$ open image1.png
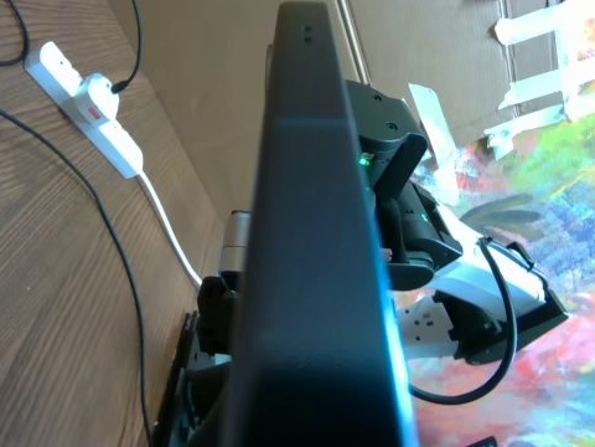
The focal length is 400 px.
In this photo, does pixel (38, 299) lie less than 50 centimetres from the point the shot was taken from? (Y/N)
Y
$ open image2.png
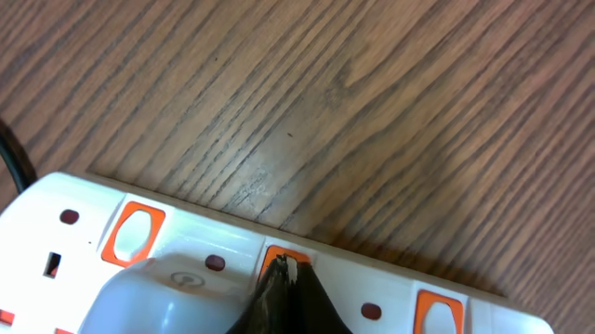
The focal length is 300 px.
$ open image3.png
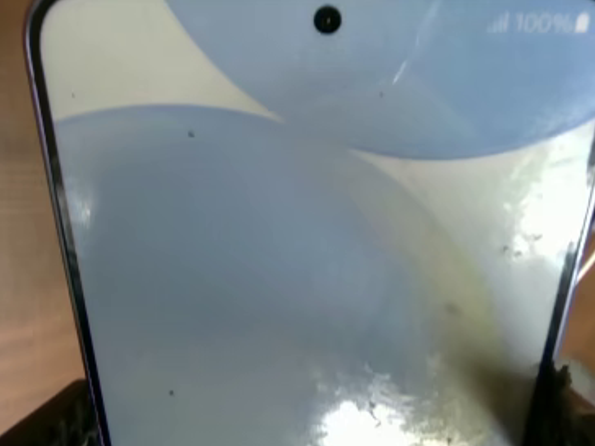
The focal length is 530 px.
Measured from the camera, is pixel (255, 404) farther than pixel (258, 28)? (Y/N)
Y
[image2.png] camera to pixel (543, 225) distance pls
~12.4 centimetres
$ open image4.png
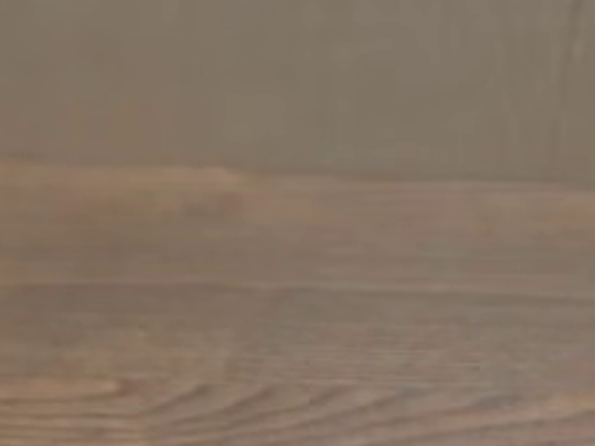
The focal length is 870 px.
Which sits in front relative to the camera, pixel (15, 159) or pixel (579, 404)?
Pixel (579, 404)
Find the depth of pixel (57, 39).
~60.5 centimetres
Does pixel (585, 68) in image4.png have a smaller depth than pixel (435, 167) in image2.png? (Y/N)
N
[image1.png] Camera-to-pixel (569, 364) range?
~137.0 centimetres
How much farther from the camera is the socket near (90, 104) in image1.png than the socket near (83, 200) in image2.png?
38.5 centimetres
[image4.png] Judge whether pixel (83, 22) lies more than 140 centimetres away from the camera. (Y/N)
N
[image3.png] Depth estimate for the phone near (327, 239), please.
~7.4 centimetres
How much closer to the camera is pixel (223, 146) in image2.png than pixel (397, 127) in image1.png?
9.3 centimetres
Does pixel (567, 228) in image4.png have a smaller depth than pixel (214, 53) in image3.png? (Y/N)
N
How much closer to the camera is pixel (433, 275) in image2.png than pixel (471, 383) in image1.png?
122.1 centimetres
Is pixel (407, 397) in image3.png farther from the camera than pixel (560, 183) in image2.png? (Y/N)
N
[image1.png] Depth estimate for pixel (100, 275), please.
~46.2 centimetres
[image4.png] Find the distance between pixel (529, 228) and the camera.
~55.1 centimetres
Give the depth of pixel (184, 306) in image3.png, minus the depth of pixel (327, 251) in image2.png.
-3.0 centimetres
